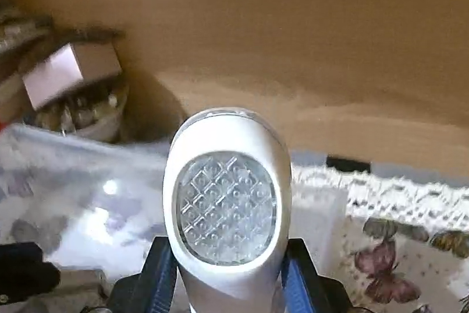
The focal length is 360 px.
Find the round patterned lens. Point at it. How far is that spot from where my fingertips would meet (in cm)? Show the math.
Where the fingertips would meet: pixel (227, 262), depth ≈ 12.9 cm
Round patterned lens: pixel (227, 219), depth ≈ 10.1 cm
Ahead = object depth − fingertip depth = 10.1 − 12.9 = -2.8 cm
Right of the fingertips ≈ 0.0 cm
Down from the fingertips ≈ -2.1 cm
Straight-line distance = √(ahead² + right² + down²) = √((-2.8)² + 0.0² + (-2.1)²) = 3.5 cm
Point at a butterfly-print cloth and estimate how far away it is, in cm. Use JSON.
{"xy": [468, 266], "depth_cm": 21.9}
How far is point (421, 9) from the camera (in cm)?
24.4
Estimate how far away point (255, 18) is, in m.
0.29
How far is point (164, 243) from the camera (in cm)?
11.2
